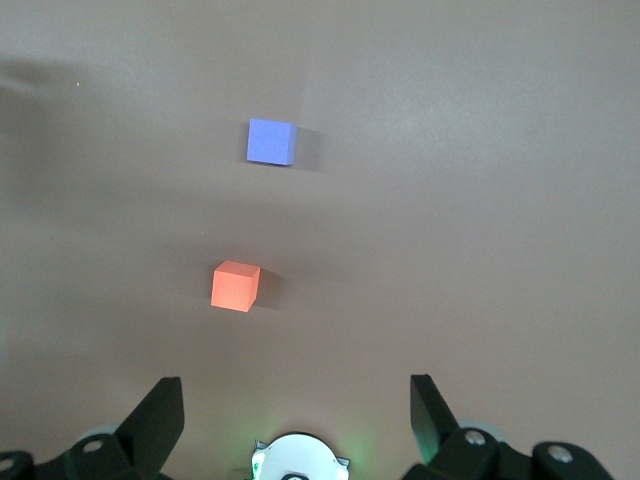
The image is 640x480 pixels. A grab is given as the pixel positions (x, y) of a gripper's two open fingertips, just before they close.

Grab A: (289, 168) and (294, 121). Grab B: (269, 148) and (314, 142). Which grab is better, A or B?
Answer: A

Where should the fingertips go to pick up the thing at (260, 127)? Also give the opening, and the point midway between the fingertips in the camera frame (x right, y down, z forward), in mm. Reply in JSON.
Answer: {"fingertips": [[267, 169], [279, 114]], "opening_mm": 85, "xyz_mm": [-75, -151, 591]}

